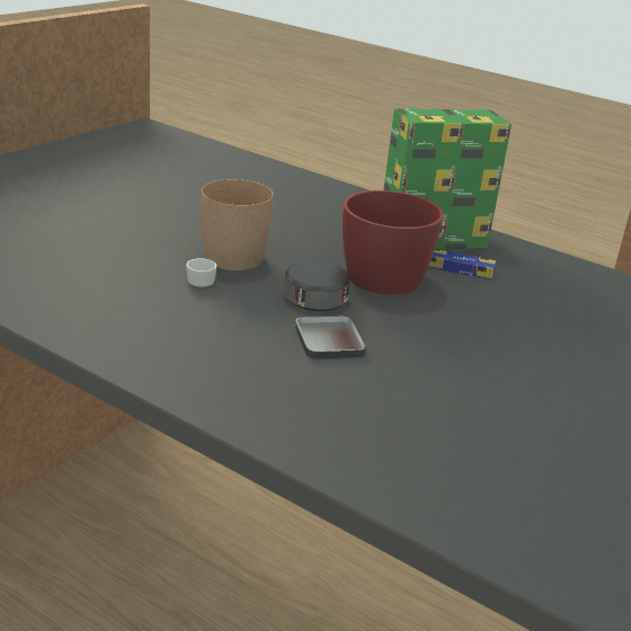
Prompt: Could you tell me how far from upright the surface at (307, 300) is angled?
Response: 0 degrees

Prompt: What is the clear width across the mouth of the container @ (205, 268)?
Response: 0.04 m

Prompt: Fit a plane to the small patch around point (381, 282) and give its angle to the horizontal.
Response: 75 degrees

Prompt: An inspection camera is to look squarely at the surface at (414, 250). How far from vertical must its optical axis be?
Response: 84 degrees

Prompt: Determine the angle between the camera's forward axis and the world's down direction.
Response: 62 degrees

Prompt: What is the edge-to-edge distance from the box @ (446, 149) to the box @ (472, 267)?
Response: 0.03 m

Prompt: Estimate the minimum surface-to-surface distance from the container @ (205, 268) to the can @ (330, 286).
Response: 0.09 m

